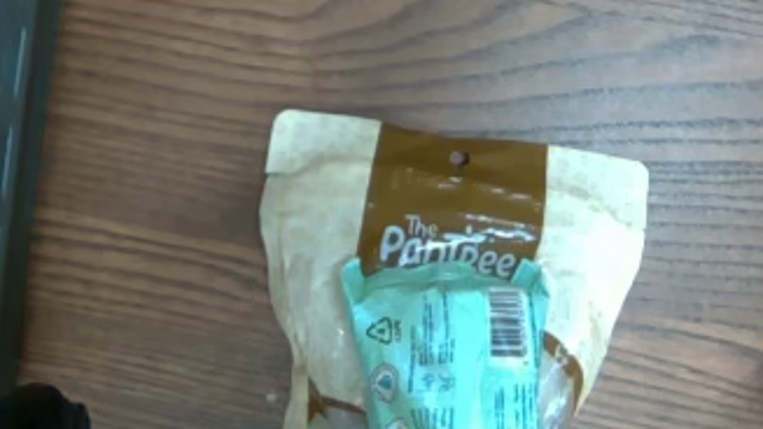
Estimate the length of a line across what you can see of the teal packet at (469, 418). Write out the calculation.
True size ≈ 6.0 cm
Edges: (366, 421), (536, 417)
Apparent size = √((536 - 366)² + (421 - 417)²) = 170 px
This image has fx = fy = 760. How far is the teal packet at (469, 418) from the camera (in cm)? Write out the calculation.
Depth = focal length × true size / apparent size = 760 × 6.0 / 170 = 26.8 cm
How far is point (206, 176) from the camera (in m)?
0.317
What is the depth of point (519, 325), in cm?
27.2
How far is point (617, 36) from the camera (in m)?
0.315
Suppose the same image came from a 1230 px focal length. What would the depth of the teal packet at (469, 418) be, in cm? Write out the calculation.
Depth = focal length × true size / apparent size = 1230 × 6.0 / 170 = 43.4 cm
